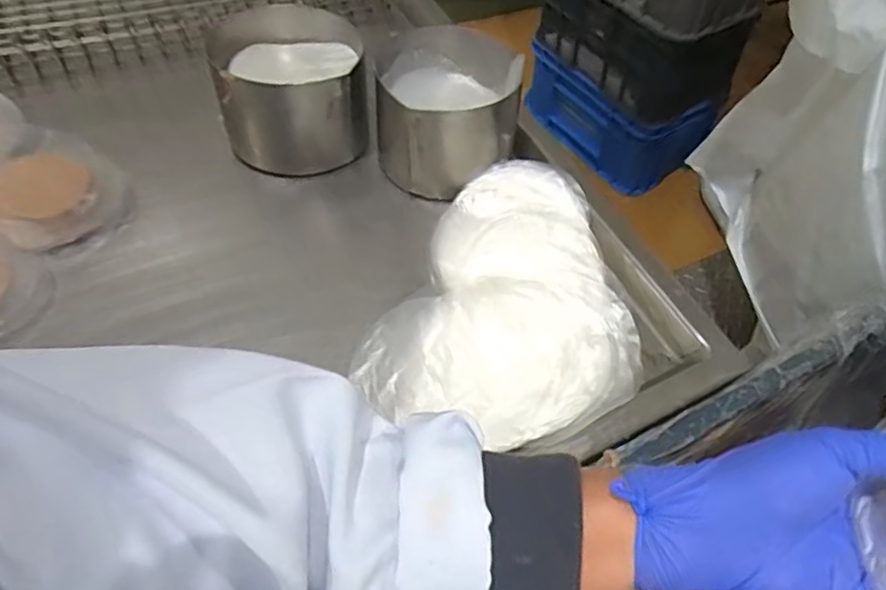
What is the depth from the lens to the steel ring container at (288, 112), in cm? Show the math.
Edge pixels: (288, 3), (288, 177)
Real size across the view ≈ 17.5 cm
Size in pixels = 177 − 3 = 174 px
Focal length ≈ 660 px
Depth = focal length × real size / size in pixels = 660 × 17.5 / 174 = 66.4 cm
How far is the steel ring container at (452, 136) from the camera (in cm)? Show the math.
Edge pixels: (448, 24), (448, 201)
Real size across the view ≈ 17.9 cm
Size in pixels = 201 − 24 = 177 px
Depth = focal length × real size / size in pixels = 660 × 17.9 / 177 = 66.7 cm
